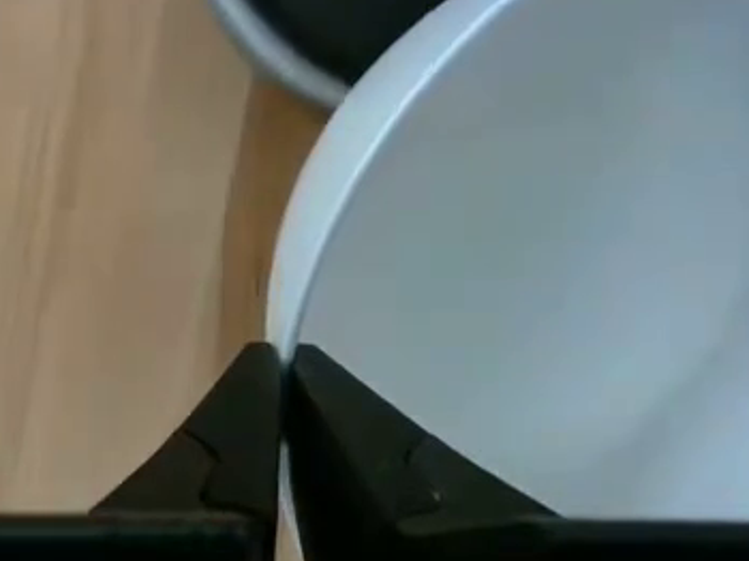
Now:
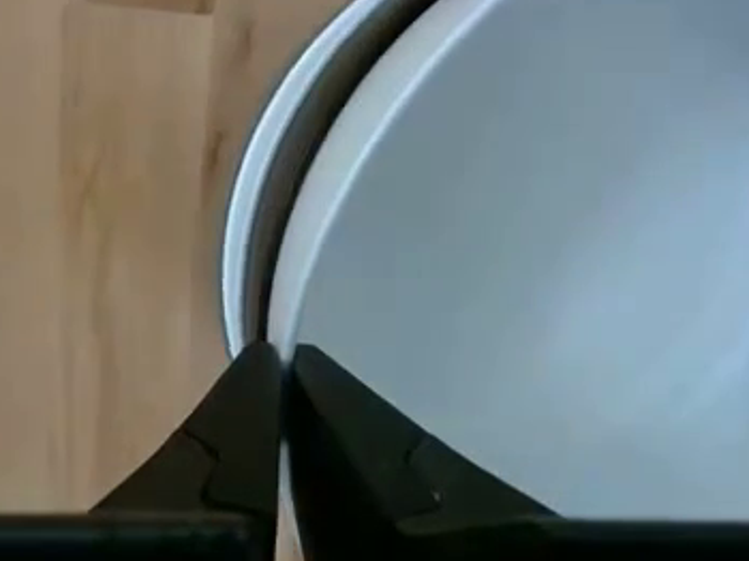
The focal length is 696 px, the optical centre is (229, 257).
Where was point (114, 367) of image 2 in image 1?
[91, 40]
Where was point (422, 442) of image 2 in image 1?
on the gripper
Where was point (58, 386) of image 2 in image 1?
[47, 46]
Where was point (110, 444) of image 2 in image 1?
[78, 103]
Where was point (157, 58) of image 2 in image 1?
out of view
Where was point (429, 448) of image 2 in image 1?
on the gripper
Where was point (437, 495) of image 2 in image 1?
on the gripper
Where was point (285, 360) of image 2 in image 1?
on the gripper
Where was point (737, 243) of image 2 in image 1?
out of view
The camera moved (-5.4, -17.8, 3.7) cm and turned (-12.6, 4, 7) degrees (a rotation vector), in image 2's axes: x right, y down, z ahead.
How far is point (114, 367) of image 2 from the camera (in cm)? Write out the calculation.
Same point in image 1: (91, 40)
Lens distortion: small
With the camera's turn undone = (91, 40) rotated by (12.6, -4, -7) degrees = (-16, -124)
Parallax in y = -124 - 367 = -491 px
Pixels from centre = -124 - 257 = -381 px
Depth = (focal length * move down - pixels from centre * move ahead) / parallax = (696 * (-17.8) - (-381) * 3.7) / (-491) = (-12388.8 - (-1409.7)) / (-491) = -10979.1 / (-491) = 22.4 cm
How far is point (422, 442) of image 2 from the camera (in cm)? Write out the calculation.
Same point in image 1: it moves with the camera, so can't triangulate
Estimated depth ≈ 7.3 cm
